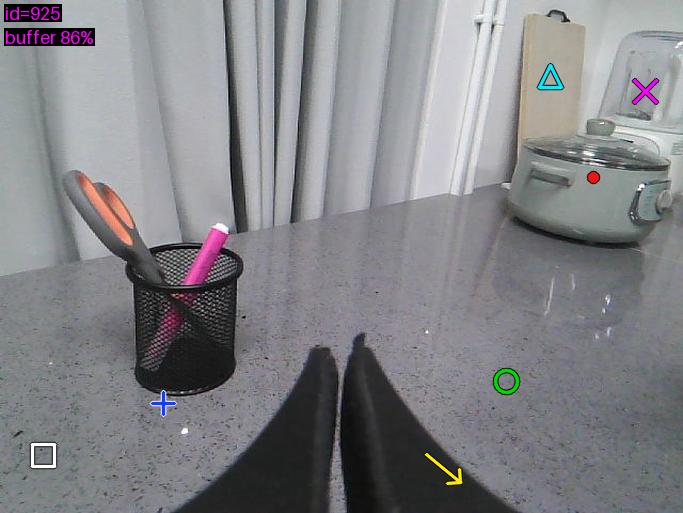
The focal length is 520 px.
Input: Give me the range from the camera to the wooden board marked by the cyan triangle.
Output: 44.8 inches
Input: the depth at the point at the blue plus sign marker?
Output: 15.9 inches
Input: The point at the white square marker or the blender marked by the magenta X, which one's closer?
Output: The point at the white square marker
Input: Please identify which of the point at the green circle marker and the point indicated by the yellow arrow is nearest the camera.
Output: The point indicated by the yellow arrow
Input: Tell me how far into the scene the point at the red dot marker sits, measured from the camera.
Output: 31.4 inches
